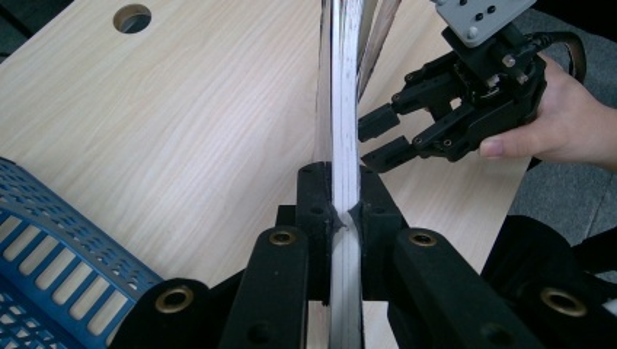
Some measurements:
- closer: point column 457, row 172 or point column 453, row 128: Point column 453, row 128
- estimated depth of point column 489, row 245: 13 in
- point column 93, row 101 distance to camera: 15 in
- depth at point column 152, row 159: 14 in
